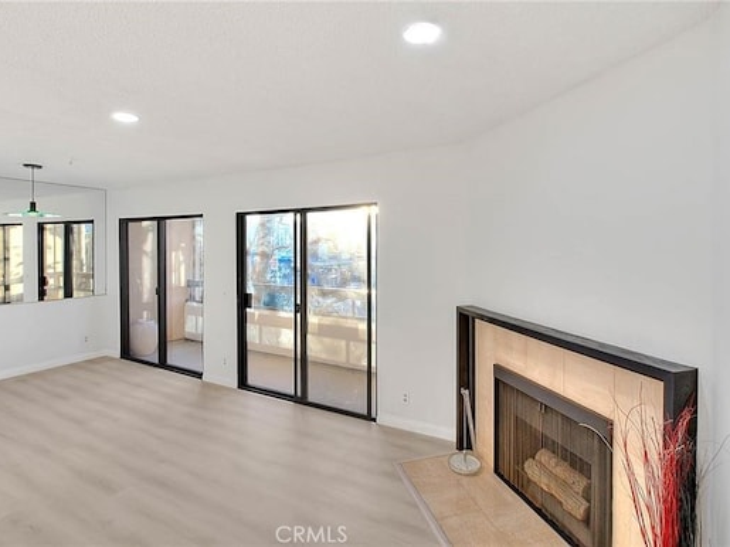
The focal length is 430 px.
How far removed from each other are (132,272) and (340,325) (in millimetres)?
3503

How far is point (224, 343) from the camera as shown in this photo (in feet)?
16.3

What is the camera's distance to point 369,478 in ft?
10.00

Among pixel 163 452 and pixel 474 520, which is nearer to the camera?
pixel 474 520

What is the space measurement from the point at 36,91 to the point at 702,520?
3.59m

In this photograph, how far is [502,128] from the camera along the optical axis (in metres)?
3.03

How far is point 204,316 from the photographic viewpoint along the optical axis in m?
5.12

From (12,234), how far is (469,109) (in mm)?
5596

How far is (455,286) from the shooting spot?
3.63 metres

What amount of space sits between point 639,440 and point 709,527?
1.25 feet

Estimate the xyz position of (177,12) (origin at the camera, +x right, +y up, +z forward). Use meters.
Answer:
(-0.67, 0.94, 1.50)

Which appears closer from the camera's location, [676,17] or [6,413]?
[676,17]

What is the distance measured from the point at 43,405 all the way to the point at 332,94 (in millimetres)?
4244

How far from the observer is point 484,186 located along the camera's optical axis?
3.28 m

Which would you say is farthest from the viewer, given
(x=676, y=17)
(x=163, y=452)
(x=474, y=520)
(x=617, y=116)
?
(x=163, y=452)

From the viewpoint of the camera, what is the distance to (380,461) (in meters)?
3.29

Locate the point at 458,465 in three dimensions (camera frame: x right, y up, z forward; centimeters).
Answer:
(66, -138, 317)

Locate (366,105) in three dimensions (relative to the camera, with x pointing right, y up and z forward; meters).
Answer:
(0.00, 1.00, 2.58)

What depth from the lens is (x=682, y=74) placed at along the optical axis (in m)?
1.77

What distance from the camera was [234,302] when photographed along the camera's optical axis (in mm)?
4871

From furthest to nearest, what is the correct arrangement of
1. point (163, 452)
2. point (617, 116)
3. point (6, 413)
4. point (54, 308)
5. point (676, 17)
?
point (54, 308)
point (6, 413)
point (163, 452)
point (617, 116)
point (676, 17)

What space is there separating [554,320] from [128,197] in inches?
220
